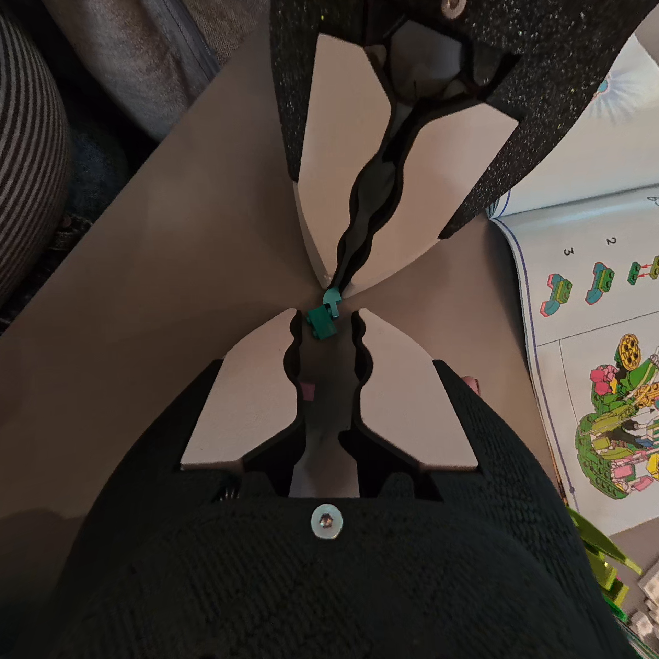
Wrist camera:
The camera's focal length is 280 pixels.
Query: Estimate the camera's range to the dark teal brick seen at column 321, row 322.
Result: 14.2cm
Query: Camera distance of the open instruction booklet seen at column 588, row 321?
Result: 15.9cm
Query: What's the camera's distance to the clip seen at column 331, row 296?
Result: 14.3cm
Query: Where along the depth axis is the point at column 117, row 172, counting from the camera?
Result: 23.2cm
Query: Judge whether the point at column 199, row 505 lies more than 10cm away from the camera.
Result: nope
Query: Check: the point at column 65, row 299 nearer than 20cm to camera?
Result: yep
